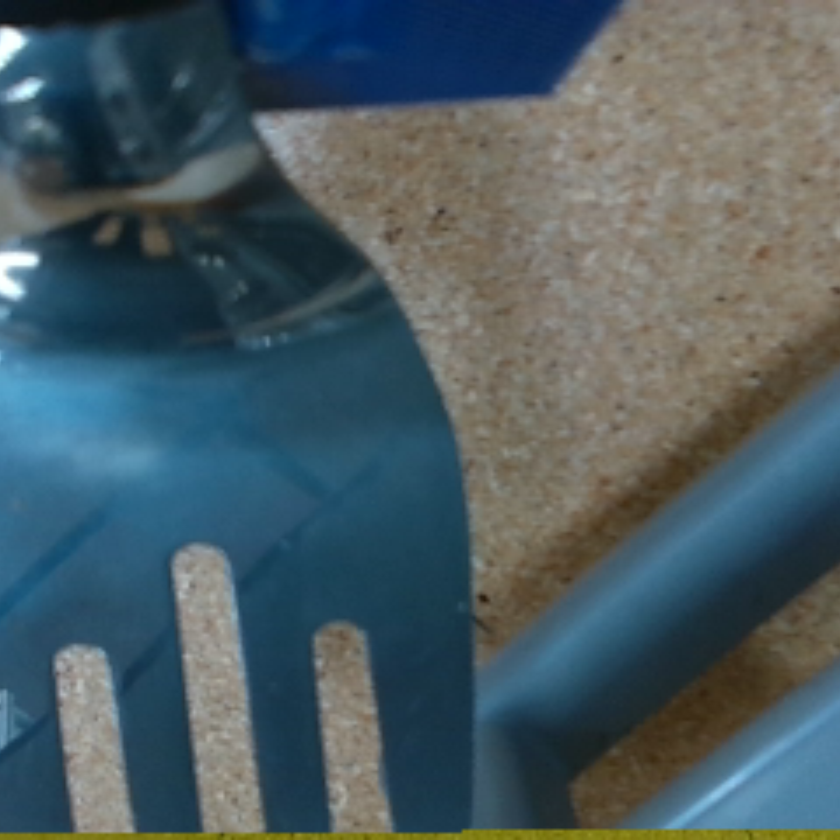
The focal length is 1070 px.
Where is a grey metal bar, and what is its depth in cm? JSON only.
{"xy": [796, 502], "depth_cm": 14.4}
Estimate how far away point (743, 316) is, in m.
0.162
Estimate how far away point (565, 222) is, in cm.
15.9
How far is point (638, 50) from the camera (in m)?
0.152
